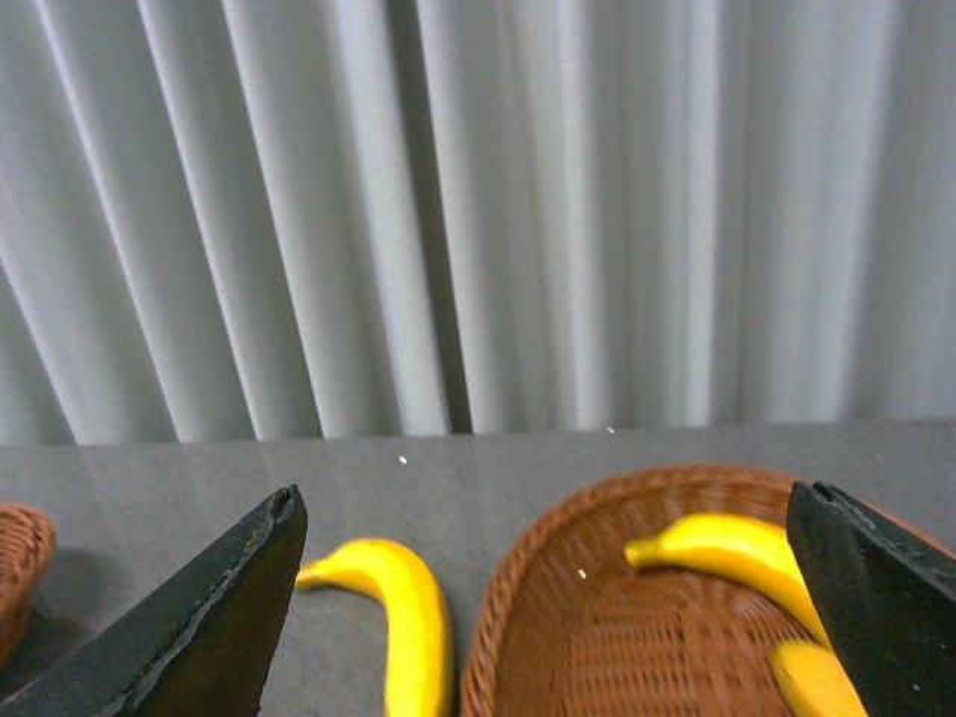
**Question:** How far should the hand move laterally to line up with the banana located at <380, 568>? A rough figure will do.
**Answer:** 0.08 metres to the left.

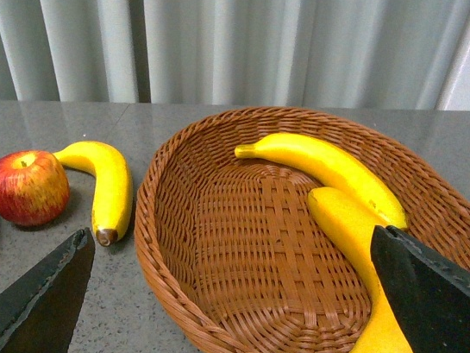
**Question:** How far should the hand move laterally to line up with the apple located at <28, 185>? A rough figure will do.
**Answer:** 0.16 metres to the left.

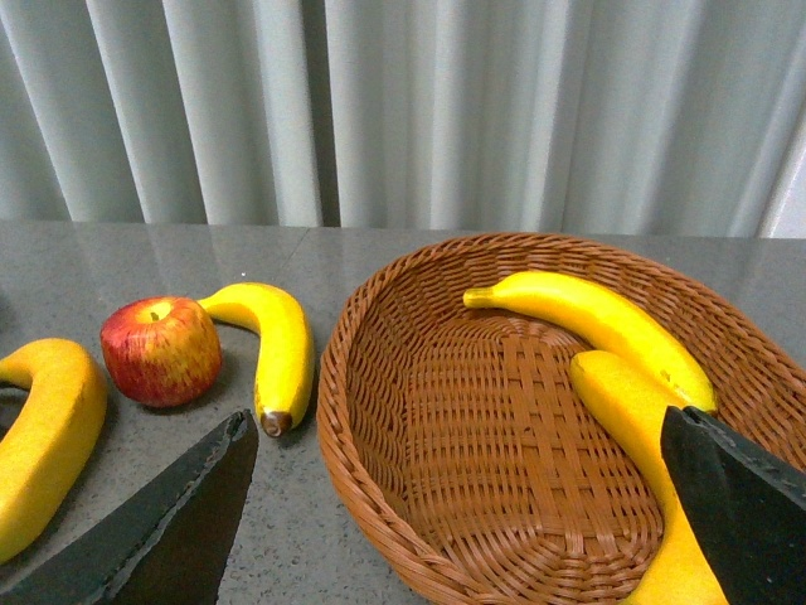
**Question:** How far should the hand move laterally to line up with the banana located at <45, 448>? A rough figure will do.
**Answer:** 0.20 metres to the left.

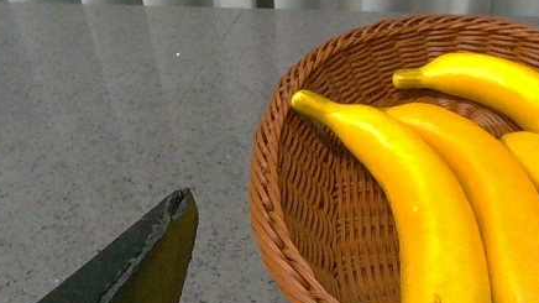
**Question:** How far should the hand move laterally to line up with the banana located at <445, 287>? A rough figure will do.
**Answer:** 0.04 metres to the right.

